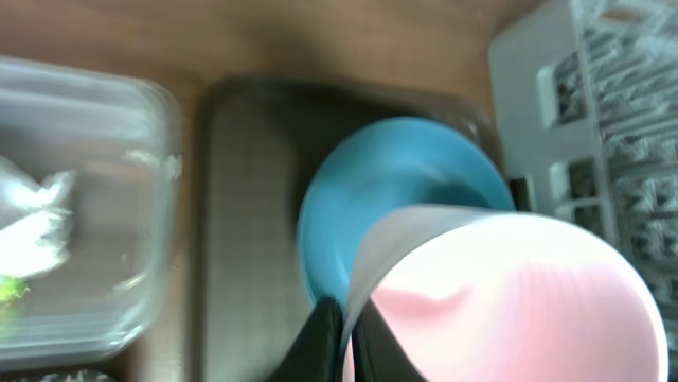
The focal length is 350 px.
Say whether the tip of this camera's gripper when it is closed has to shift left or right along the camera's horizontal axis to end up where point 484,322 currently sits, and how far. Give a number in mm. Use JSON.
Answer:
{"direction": "right", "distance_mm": 55}

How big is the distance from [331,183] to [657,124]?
260 millimetres

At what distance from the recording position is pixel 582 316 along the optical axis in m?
0.10

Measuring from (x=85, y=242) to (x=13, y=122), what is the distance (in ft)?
0.31

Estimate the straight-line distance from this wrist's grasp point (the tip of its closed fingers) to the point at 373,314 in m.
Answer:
0.02

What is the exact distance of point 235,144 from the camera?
0.28 metres

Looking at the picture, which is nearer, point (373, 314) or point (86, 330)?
point (373, 314)

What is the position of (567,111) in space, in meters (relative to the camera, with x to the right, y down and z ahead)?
(0.206, -0.073, 0.312)

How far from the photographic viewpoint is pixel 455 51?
0.38 metres

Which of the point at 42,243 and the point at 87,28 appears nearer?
the point at 42,243

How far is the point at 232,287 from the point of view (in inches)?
10.54

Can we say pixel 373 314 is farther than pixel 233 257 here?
No

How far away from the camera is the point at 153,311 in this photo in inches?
9.79

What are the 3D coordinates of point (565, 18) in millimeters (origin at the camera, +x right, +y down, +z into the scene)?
(207, -160, 315)

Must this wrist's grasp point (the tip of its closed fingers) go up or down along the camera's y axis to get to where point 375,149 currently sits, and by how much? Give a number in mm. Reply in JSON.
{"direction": "up", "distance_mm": 70}

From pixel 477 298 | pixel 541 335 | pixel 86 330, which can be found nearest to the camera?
pixel 541 335

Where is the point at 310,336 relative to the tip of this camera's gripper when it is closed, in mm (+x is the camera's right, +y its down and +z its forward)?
(-5, -4, -24)

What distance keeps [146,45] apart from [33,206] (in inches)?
5.86

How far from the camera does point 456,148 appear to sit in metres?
0.31

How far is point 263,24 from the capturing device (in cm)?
31.1

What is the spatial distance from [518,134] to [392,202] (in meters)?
0.16

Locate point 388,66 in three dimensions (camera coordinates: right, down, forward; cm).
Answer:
(4.7, -12.7, 34.9)

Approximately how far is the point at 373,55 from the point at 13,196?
11.86 inches

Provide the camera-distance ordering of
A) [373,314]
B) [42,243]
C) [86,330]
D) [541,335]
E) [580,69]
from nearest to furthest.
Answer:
[373,314], [541,335], [42,243], [86,330], [580,69]

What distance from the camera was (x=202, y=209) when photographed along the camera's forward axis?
26.8 cm

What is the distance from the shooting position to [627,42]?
28.3 cm
